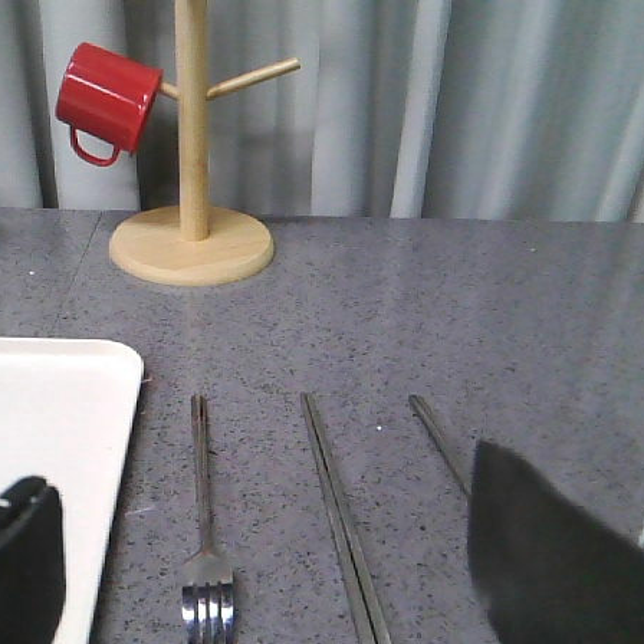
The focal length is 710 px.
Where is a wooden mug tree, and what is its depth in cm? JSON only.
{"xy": [193, 243], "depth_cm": 63.0}
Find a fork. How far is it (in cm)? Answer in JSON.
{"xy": [209, 611], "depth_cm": 32.8}
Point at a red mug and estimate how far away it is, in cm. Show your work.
Pixel: (107, 97)
Endpoints: (59, 91), (144, 123)
Span in pixels = sqrt((144 - 59)^2 + (123 - 91)^2) = 91 px
Physical span: about 6.8 cm
Distance = focal length * physical span / span in pixels = 710 * 6.8 / 91 = 53.1 cm
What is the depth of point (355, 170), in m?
0.702
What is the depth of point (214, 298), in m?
0.574
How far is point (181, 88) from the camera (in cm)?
56.3
